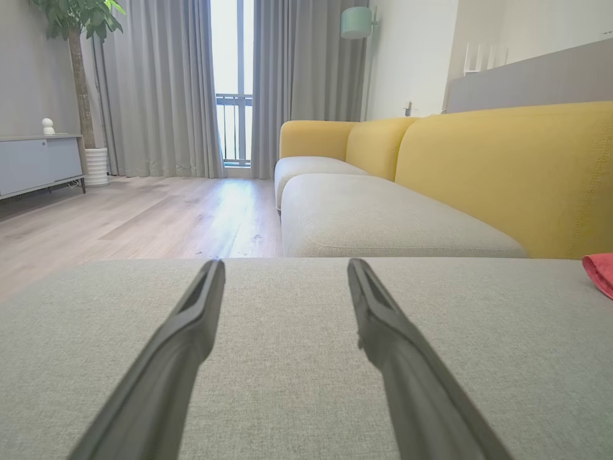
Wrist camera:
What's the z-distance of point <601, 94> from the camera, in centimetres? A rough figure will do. Roughly 96 centimetres
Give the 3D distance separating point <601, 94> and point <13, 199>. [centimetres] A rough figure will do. Roughly 341 centimetres
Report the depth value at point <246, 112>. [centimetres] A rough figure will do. Roughly 367 centimetres
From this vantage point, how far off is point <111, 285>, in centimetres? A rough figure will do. Roughly 39 centimetres
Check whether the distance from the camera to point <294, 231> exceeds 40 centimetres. Yep
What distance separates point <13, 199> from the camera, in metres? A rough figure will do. Roughly 2.23 metres
